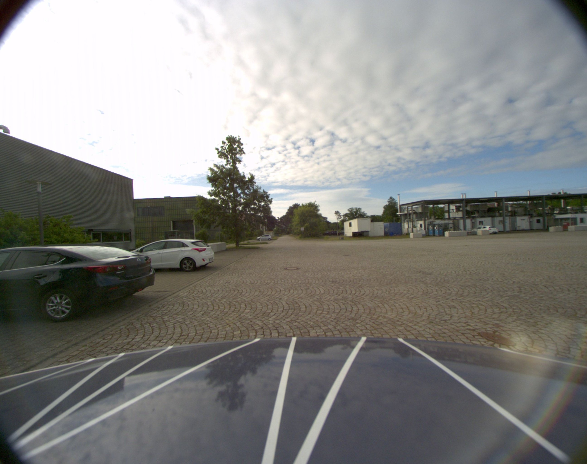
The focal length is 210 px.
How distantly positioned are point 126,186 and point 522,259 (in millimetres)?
34003

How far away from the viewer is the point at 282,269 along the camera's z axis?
1008 cm

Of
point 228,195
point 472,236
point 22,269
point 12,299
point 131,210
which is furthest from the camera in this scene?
point 472,236

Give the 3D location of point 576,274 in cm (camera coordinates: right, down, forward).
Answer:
(975, 139, 714)

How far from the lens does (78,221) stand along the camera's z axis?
704 inches

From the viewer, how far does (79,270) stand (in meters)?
3.96

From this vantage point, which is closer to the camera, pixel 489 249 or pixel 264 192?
pixel 489 249

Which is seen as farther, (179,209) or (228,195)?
(179,209)

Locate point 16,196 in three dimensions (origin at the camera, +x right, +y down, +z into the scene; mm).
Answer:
(-18700, -2522, 13881)

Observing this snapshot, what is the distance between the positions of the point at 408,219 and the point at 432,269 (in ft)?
133

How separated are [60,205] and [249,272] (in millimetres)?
18455

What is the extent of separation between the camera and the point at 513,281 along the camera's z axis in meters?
6.69

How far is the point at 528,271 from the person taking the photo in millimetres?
7948

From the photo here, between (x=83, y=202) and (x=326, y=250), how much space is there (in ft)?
74.7

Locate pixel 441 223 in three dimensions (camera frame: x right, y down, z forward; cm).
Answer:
(2814, -208, 3962)

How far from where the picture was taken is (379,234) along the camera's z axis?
41.1 metres

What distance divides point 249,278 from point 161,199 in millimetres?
45569

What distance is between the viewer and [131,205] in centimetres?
2415

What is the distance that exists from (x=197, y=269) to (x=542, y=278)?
13.5 metres

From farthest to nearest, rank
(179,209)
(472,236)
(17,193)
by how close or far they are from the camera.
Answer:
1. (179,209)
2. (472,236)
3. (17,193)

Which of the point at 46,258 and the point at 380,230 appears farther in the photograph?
the point at 380,230

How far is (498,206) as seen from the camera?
145ft

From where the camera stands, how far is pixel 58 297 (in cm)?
386
